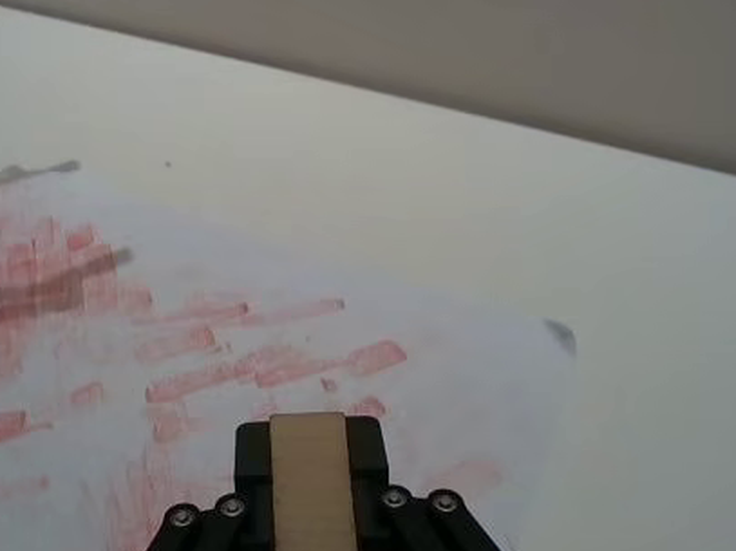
Distance from camera: which is greater, the point at (713, 33) or the point at (149, 374)? The farther one is the point at (713, 33).
I want to know how far the point at (554, 373) is from the camera. The point at (554, 373) sits about 26.5 cm away.
What's the depth to the point at (259, 318)? I'd say 27.7 cm.
I want the one farther from the camera, the point at (183, 199) or the point at (337, 380). The point at (183, 199) is the more distant one.
Is the point at (210, 297) less than 50 cm away from where the picture was taken? Yes or no? yes
how far is the point at (337, 380) from the point at (210, 297) in real life Approximately 6.5 cm.
